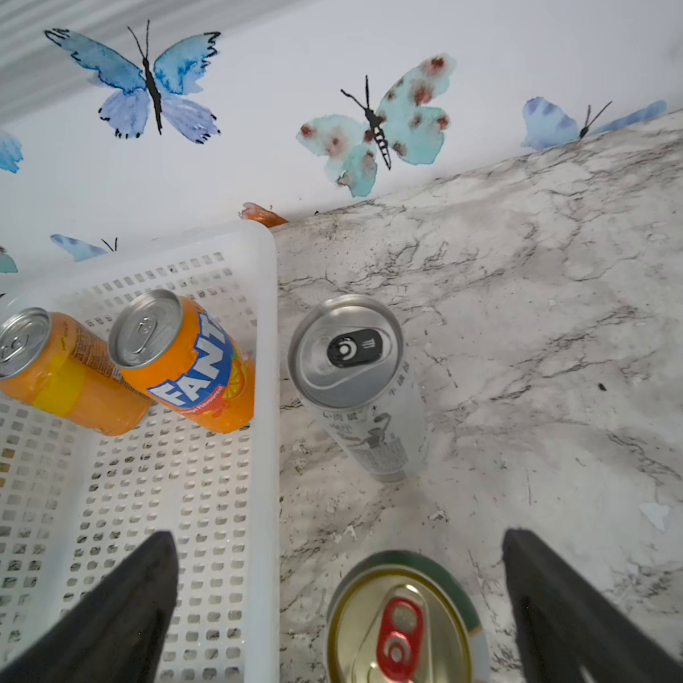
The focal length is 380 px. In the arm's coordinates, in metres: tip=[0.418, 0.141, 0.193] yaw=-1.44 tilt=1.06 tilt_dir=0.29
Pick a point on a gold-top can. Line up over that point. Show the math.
Gold-top can: pixel (399, 626)
Going straight down, the gripper lands at: (378, 575)
Gap right in the picture ≈ 0.006 m
Gap up in the picture ≈ -0.016 m
Picture right, in the arm's axes = (cos(yaw), sin(yaw)) = (cos(-1.44), sin(-1.44)) = (0.130, -0.991)
Picture up, in the arm's axes = (-sin(yaw), cos(yaw)) = (0.991, 0.130)
Move = gap right × picture right + gap up × picture up = 0.006 × (0.130, -0.991) + (-0.016) × (0.991, 0.130) = (-0.015, -0.008) m
New position = tip + move = (0.418, 0.141) + (-0.015, -0.008) = (0.403, 0.133) m
Distance to move = √((-0.015)² + (-0.008)²) = 0.017 m
Lined up before the move (within 0.02 m)? 0.017 < 0.02, so yes
